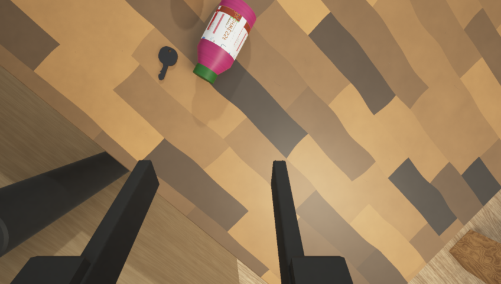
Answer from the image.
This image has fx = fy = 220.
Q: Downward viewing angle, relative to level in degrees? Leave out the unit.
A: 79
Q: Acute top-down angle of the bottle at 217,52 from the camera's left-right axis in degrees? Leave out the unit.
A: 60
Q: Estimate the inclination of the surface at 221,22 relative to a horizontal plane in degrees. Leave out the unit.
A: 19
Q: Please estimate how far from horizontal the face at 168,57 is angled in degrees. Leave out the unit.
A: 0
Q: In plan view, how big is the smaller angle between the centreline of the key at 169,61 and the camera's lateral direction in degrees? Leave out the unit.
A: 68
